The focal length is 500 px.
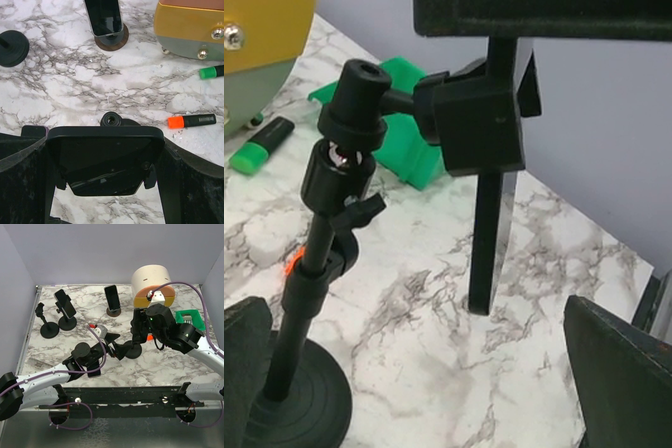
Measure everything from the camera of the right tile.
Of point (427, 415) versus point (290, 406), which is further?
point (427, 415)

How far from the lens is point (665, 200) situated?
68.5 cm

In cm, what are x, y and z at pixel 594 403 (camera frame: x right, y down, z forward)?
(3.6, 4.4, 12.1)

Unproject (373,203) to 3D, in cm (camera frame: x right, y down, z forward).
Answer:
(-3.1, -0.8, 20.3)

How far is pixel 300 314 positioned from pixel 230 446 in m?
0.150

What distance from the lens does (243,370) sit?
126mm

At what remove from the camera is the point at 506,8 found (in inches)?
4.82

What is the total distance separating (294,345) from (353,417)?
103 mm

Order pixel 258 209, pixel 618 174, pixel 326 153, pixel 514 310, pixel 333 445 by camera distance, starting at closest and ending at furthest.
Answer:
pixel 326 153, pixel 333 445, pixel 258 209, pixel 514 310, pixel 618 174

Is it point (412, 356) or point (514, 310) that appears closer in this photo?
point (412, 356)

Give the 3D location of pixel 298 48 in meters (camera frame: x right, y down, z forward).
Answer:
(-0.148, -0.174, 0.494)

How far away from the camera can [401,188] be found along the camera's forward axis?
1.901ft

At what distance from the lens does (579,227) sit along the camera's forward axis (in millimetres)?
686

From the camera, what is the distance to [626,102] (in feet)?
2.172

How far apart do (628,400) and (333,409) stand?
0.948 feet

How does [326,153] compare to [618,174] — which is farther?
[618,174]

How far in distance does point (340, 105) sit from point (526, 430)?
33.3cm

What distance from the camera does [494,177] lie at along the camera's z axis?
0.149m

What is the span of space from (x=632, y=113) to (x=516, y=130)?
0.584 metres

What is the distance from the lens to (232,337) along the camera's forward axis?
12.0 cm

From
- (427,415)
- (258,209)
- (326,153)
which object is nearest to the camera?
(326,153)

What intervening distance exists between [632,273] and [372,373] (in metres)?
0.411

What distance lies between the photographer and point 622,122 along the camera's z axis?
2.212 ft
